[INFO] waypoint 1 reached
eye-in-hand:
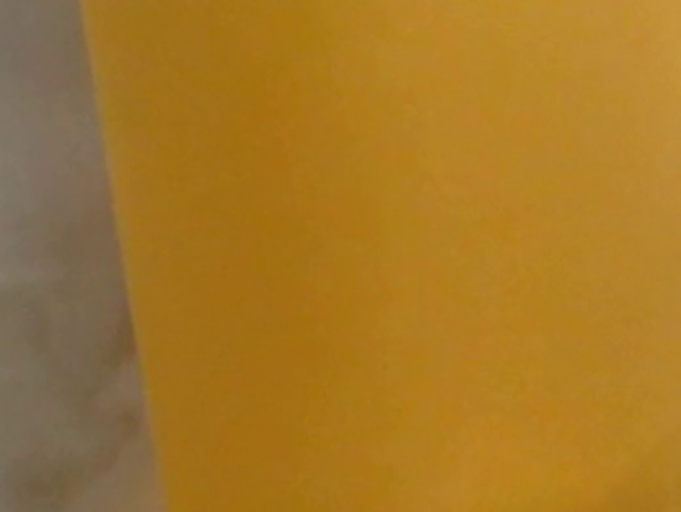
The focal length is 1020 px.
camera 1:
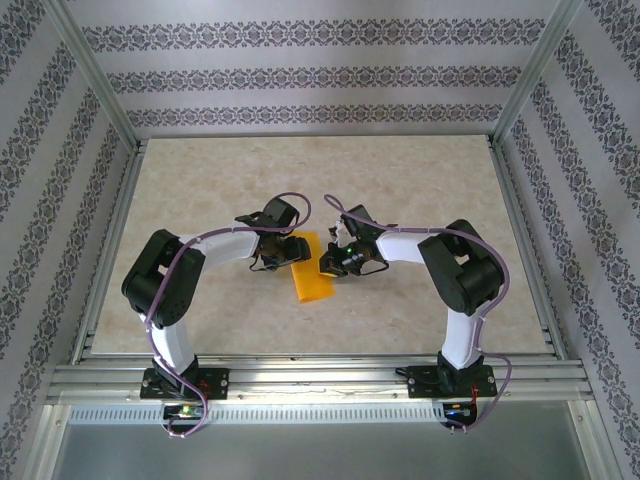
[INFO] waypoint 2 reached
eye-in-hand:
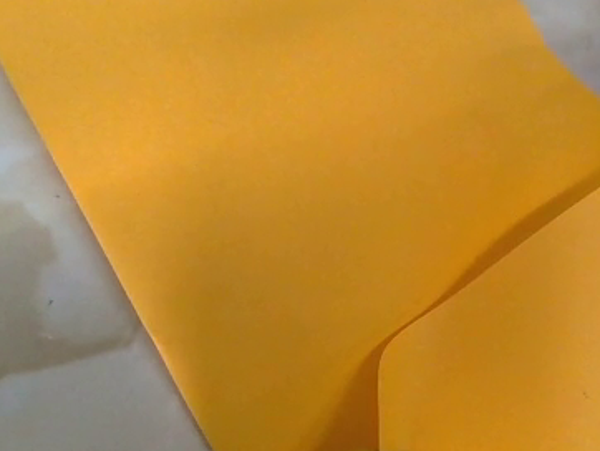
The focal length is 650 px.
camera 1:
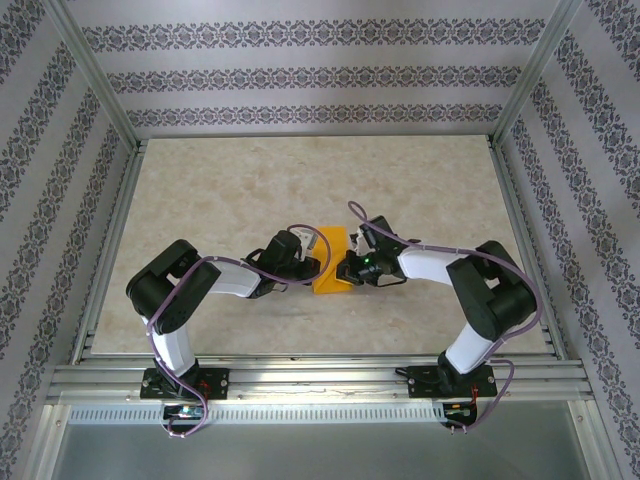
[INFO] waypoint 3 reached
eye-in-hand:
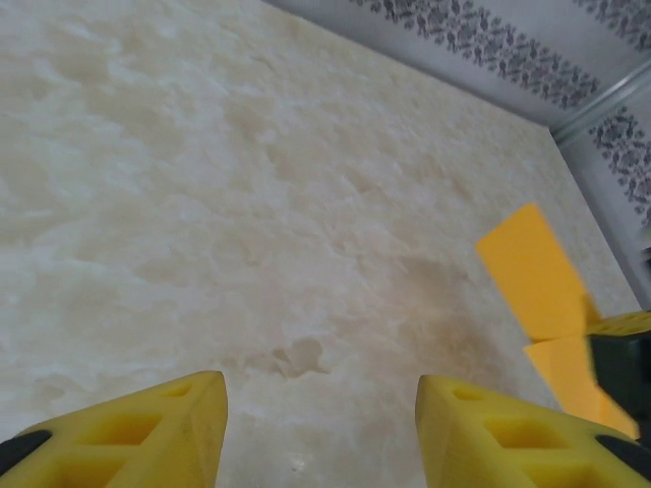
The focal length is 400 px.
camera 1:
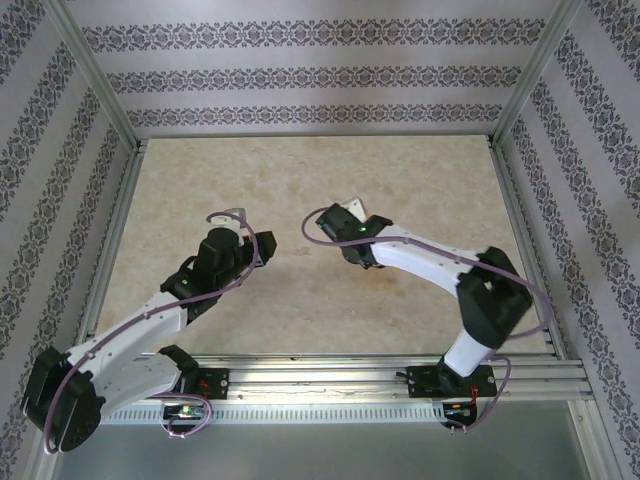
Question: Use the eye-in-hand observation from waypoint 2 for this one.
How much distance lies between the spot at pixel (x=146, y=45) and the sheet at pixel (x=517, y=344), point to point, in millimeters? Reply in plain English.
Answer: Close to 77mm.

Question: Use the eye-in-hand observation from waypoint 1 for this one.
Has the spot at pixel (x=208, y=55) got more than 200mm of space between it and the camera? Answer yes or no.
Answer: No

